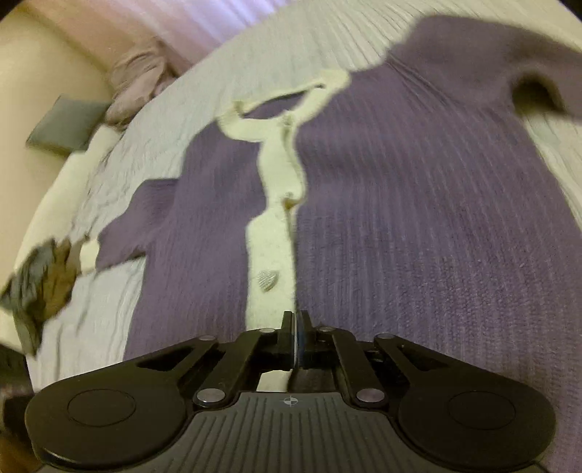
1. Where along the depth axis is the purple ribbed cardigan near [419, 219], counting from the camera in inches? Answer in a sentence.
The picture puts the purple ribbed cardigan near [419, 219] at a depth of 6.2 inches.
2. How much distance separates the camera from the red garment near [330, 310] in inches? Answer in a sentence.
The camera can't see the red garment from here.
